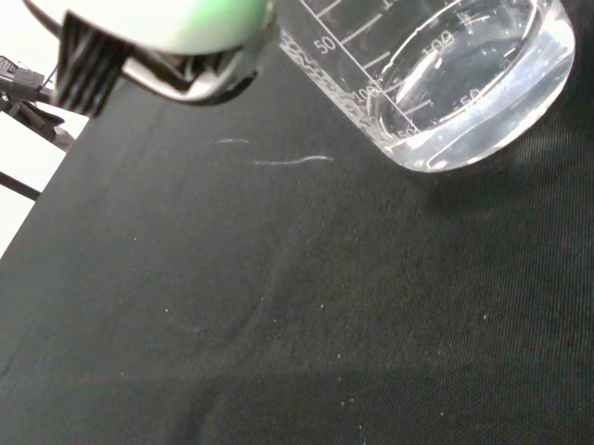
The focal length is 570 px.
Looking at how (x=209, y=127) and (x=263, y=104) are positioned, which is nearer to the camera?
(x=263, y=104)

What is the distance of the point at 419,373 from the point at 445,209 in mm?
49

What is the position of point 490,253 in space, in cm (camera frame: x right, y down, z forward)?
(4.8, 0.8, 14.3)

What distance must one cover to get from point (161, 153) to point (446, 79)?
28.3 centimetres

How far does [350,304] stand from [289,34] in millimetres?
79

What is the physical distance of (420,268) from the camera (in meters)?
0.157

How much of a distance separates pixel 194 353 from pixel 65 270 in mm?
226

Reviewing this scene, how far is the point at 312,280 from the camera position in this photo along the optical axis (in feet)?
0.619

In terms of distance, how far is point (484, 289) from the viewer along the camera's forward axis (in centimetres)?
13.8

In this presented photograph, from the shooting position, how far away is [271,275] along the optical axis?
0.209 m

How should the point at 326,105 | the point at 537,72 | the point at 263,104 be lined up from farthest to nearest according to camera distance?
the point at 263,104
the point at 326,105
the point at 537,72

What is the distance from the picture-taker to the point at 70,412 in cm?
26.6

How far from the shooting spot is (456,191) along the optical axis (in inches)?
6.45

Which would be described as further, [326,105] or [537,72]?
[326,105]

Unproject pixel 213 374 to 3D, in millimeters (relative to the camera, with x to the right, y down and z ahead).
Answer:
(-30, 53, 200)

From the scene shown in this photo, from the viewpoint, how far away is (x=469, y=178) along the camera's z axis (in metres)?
0.163

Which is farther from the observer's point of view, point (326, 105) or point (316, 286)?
point (326, 105)

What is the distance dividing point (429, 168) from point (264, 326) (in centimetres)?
7.6

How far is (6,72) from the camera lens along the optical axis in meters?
0.692

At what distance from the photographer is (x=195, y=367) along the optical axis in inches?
8.27

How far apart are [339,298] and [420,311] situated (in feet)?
0.107

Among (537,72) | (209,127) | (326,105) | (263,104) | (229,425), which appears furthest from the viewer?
(209,127)

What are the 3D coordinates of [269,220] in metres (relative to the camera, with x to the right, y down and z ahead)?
(-0.012, -0.001, 0.234)
